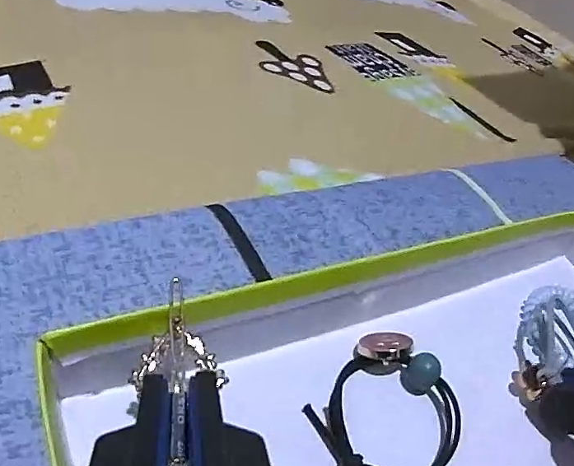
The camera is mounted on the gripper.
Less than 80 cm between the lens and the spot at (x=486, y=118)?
yep

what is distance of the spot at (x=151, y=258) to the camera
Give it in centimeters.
It's about 19.3 cm away.

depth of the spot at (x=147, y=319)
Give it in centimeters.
The camera is 13.8 cm from the spot at (x=147, y=319).

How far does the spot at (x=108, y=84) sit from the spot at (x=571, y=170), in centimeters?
Just about 41.1 cm.

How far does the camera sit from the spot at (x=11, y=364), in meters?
0.145 m, roughly.

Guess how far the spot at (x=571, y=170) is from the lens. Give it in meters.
I'd estimate 0.354 m.

